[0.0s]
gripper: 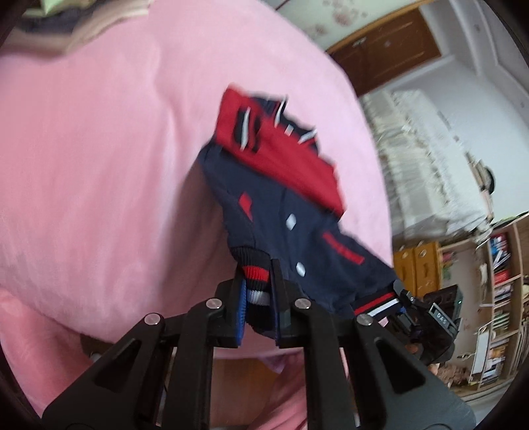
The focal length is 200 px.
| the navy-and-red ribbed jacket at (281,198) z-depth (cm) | 33.0 |
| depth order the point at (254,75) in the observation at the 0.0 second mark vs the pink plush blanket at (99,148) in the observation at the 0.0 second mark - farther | point at (254,75) in the observation at the 0.0 second mark |
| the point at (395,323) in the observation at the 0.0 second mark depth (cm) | 24.3 |
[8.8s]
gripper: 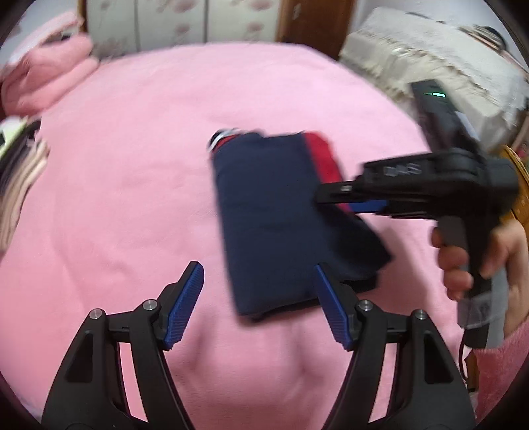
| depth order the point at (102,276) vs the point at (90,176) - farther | point at (90,176) |
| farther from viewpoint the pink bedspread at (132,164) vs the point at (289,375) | pink bedspread at (132,164) |
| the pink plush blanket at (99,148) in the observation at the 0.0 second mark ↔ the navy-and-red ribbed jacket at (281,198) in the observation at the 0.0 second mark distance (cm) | 27.5 |
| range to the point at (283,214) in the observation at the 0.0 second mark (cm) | 32.1 |
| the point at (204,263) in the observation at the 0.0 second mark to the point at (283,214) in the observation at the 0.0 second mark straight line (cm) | 15.0 |
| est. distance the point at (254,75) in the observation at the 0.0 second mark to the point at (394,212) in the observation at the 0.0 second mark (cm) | 158.9 |
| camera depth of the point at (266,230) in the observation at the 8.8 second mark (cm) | 16.9 |
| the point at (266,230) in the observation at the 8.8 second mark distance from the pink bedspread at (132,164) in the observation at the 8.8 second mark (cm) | 21.9 |
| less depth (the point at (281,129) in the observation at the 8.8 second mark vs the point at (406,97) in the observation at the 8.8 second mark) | point at (281,129) in the observation at the 8.8 second mark |
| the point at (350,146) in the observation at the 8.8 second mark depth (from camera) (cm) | 32.0 |
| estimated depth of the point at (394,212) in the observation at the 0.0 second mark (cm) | 145.5 |
